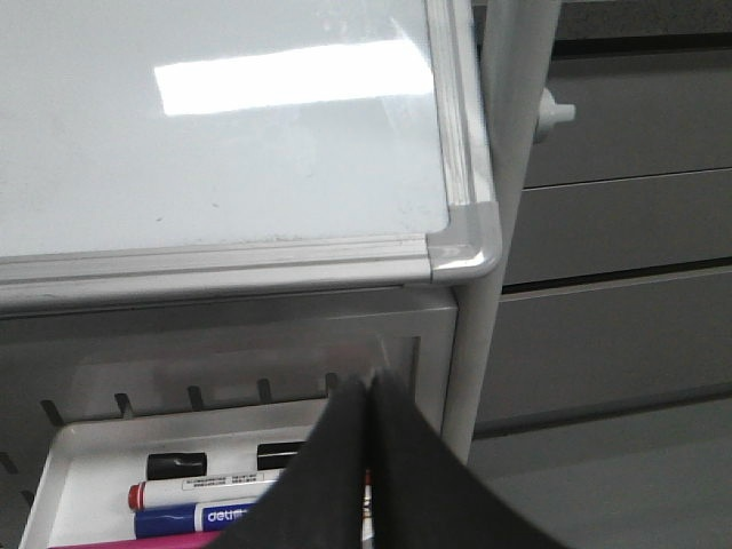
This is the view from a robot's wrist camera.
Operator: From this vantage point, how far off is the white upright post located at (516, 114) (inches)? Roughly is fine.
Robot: 9in.
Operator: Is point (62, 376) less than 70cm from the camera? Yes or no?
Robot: Yes.
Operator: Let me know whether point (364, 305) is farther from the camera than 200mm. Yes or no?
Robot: Yes.
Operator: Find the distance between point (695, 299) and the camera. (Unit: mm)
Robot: 1032mm.
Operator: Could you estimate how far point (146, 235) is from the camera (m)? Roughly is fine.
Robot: 0.23m.
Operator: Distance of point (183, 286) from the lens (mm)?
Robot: 225mm.
